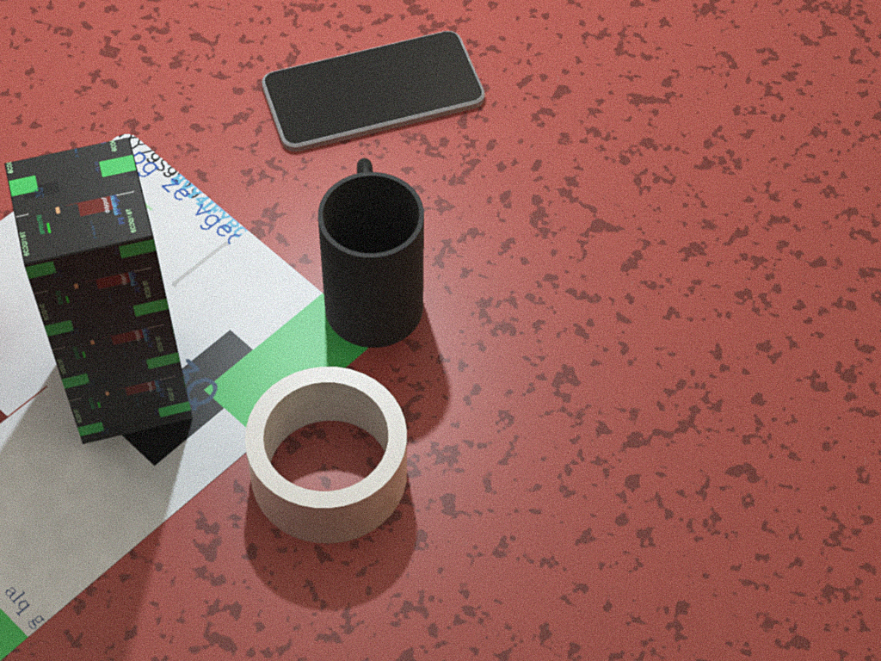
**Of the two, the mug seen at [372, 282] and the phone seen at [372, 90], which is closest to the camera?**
the mug

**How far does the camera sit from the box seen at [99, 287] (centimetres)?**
97 cm

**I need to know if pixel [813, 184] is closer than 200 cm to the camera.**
yes

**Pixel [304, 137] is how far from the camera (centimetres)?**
123 cm

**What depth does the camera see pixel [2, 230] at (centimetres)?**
119 cm

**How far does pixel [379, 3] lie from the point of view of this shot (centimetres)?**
131 cm

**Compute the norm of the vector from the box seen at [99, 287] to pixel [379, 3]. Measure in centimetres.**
43 cm

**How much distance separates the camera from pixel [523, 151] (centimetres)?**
124 cm

